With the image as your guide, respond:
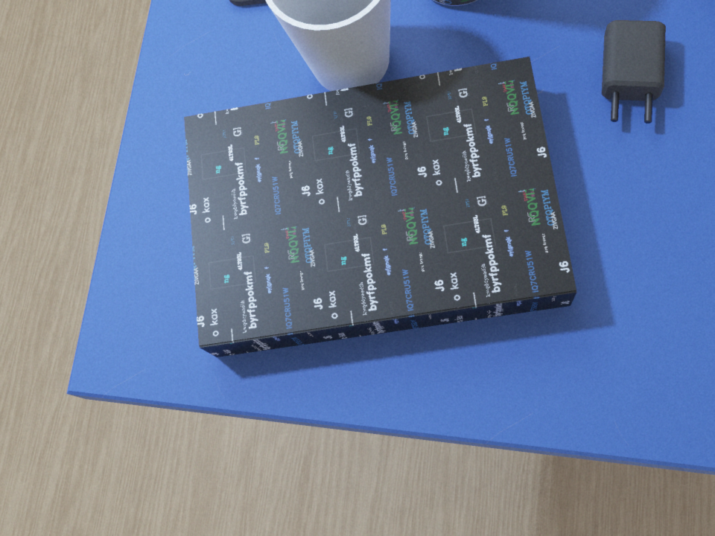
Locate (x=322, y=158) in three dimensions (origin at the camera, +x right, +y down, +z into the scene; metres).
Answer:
(-0.020, -0.064, 0.487)

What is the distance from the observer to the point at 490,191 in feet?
1.53

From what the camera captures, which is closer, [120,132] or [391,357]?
[391,357]

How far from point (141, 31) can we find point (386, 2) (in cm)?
116.9

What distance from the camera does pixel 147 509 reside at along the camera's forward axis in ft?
4.20

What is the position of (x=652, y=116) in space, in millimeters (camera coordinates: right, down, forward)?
(171, -88, 489)

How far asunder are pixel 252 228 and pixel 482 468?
0.85 meters

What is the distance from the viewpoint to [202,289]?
1.559 ft

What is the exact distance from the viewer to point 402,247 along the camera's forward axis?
0.47 meters

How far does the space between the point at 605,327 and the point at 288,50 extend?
265 mm

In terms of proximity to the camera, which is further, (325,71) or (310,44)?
(325,71)

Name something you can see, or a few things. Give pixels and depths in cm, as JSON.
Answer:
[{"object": "book", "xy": [375, 211], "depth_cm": 47.4}]

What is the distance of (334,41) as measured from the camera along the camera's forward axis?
1.491ft

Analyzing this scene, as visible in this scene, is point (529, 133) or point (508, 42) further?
point (508, 42)

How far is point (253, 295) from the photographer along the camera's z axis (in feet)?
1.54

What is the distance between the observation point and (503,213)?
463mm

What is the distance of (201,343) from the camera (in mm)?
467

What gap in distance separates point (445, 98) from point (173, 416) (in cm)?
95.4
